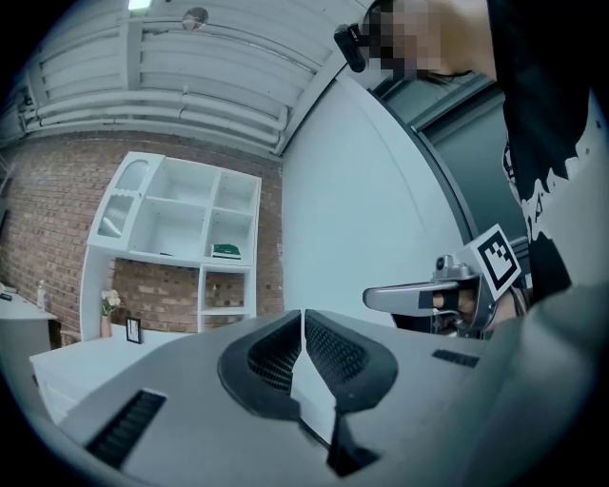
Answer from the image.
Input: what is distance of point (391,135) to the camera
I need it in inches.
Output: 18.4 in
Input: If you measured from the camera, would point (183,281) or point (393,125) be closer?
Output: Point (393,125)
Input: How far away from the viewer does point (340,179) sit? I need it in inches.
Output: 28.8 in
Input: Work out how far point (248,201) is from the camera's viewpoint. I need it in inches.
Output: 45.0 in
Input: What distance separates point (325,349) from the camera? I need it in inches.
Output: 3.3 in
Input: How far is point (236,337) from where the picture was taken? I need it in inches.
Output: 2.6 in
